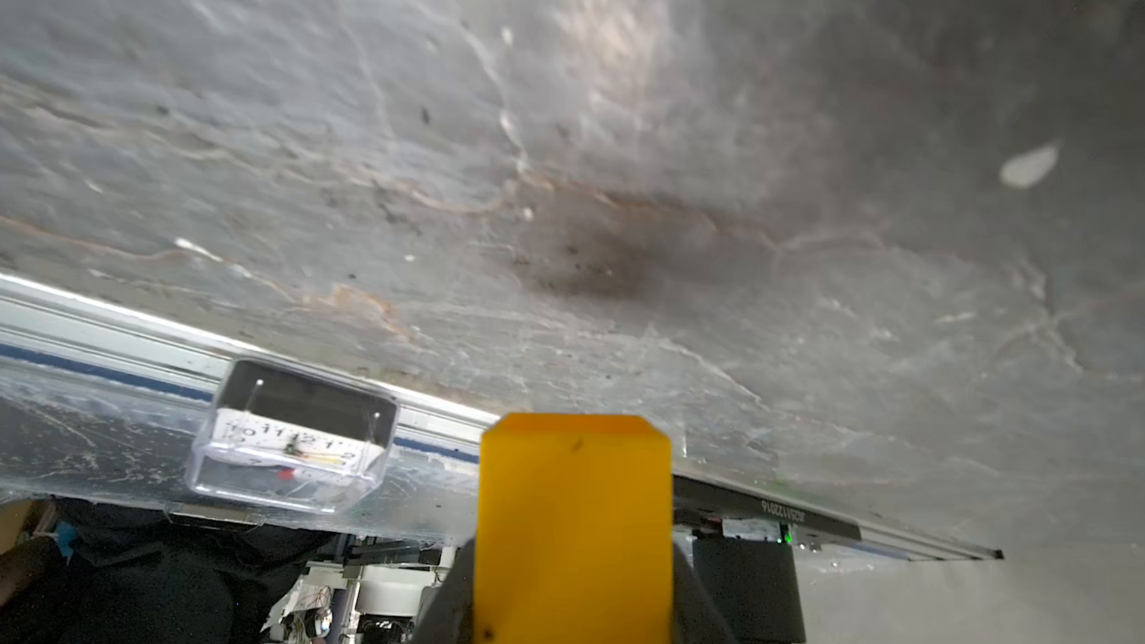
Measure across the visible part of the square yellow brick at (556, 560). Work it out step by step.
Actual size ~ 3.2 cm
Opposite edges: (475, 559), (671, 563)
Apparent size = sqrt((671 - 475)**2 + (563 - 559)**2) = 196 px
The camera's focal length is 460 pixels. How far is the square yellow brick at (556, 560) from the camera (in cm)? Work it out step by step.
Distance = focal length * actual size / apparent size = 460 * 3.2 / 196 = 7.5 cm
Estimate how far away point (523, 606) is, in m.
0.074
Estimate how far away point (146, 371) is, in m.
0.169
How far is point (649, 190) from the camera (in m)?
0.079
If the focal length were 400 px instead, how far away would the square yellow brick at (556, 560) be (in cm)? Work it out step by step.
Distance = focal length * actual size / apparent size = 400 * 3.2 / 196 = 6.5 cm
